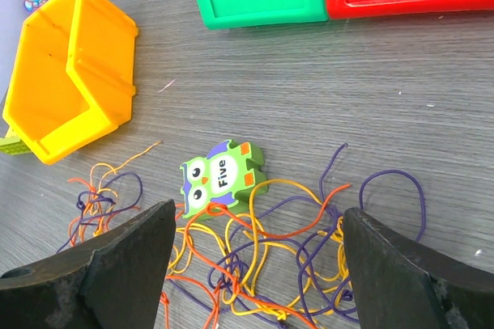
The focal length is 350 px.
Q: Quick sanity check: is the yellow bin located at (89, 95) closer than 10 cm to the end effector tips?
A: Nope.
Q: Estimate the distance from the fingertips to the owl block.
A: About 11.7 cm.
